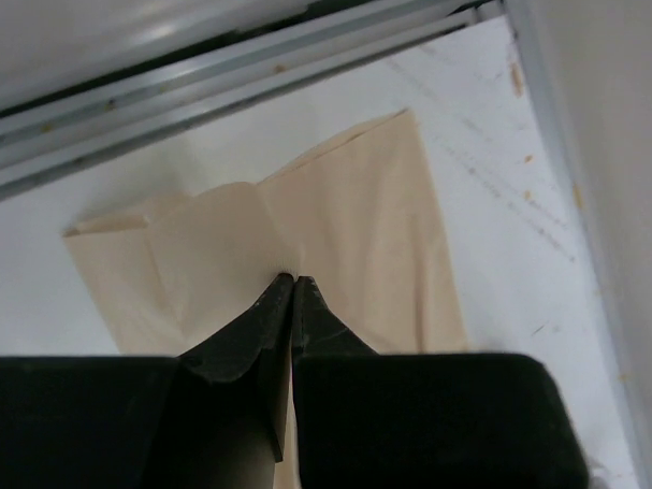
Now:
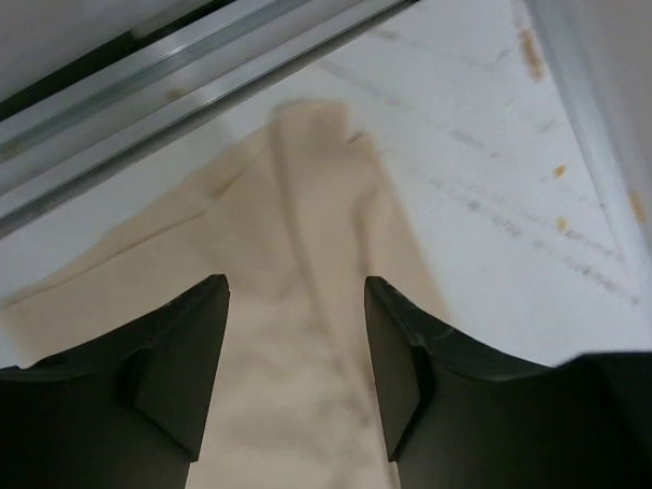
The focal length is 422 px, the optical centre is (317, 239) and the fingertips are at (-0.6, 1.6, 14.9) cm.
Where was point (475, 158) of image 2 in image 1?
[475, 139]
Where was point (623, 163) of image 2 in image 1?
[570, 163]
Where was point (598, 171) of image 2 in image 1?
[554, 164]
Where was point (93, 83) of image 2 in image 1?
[212, 57]
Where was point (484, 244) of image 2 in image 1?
[476, 199]
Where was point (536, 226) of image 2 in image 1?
[511, 193]
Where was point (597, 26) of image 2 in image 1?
[558, 68]
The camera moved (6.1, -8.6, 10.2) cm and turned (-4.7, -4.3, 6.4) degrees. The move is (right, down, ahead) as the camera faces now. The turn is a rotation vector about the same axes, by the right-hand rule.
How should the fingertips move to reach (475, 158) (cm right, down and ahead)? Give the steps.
In image 1: (475, 139)
Lens distortion: small
With the camera's turn undone = (475, 139) rotated by (4.7, 4.3, -6.4) degrees = (502, 78)
Disparity in y = 78 - 158 = -80 px
Pixels from centre = 78 - 239 = -161 px
Depth = (focal length × move down - pixels from centre × move ahead) / disparity = (422 × (-8.6) - (-161) × 10.2) / (-80) = (-3629.2 - (-1642.2)) / (-80) = -1987 / (-80) = 24.8 cm
Right of the camera = (x - centre x) × depth / focal length = (475 - 317) × 24.8 / 422 = 9.3 cm
Down from the camera = (y - centre y) × depth / focal length = (158 - 239) × 24.8 / 422 = -4.8 cm
From the fingertips = (right, down, depth) - fingertips = (9.3, -4.8, 24.8) - (-0.6, 1.6, 14.9) = (9.9, -6.4, 9.9) cm
If I closed now, would that point be between the fingertips? no
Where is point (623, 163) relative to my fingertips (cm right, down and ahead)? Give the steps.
In image 1: (570, 163)
Lens distortion: small
With the camera's turn undone = (570, 163) rotated by (4.7, 4.3, -6.4) degrees = (608, 90)
Disparity in y = 90 - 163 = -73 px
Pixels from centre = 90 - 239 = -149 px
Depth = (focal length × move down - pixels from centre × move ahead) / disparity = (422 × (-8.6) - (-149) × 10.2) / (-73) = (-3629.2 - (-1519.8)) / (-73) = -2109.4 / (-73) = 28.9 cm
Right of the camera ≈ 21.3 cm
Down from the camera ≈ -5.2 cm
From the fingertips = (right, down, depth) - fingertips = (21.3, -5.2, 28.9) - (-0.6, 1.6, 14.9) = (21.9, -6.8, 14.0) cm
If I closed now, would that point be between the fingertips? no
